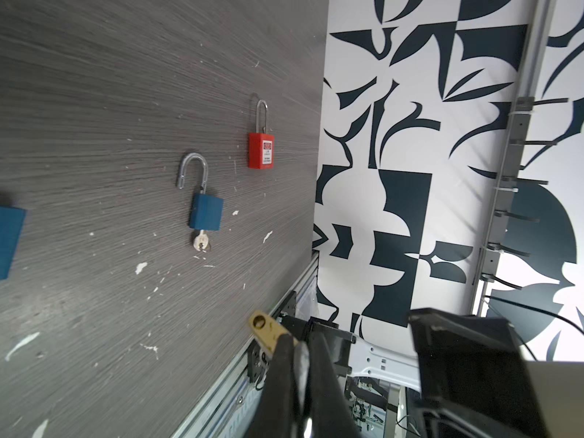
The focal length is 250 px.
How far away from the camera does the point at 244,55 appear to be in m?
0.300

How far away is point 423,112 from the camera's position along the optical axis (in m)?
0.600

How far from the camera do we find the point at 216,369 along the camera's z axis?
1.129ft

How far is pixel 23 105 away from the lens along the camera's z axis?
13.3 cm

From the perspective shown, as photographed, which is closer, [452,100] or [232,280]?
[232,280]

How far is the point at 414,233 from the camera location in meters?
0.667

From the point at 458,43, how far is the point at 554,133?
0.919ft

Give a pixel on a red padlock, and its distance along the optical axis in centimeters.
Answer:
(260, 150), 33.2 centimeters

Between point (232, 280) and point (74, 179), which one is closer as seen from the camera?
point (74, 179)

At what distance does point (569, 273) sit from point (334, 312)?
0.588 m

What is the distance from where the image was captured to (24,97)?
0.436 ft

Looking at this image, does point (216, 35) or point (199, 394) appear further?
point (199, 394)

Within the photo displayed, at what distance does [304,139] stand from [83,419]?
502 mm

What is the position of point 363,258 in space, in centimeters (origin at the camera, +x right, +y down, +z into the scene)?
(21.7, 11.1, 73.4)

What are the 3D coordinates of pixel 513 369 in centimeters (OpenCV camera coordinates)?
(14.4, 9.1, 15.8)

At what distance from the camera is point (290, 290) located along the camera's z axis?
58.8cm

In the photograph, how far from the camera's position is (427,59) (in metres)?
0.574

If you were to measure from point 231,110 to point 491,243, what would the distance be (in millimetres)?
650

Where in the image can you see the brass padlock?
(266, 329)
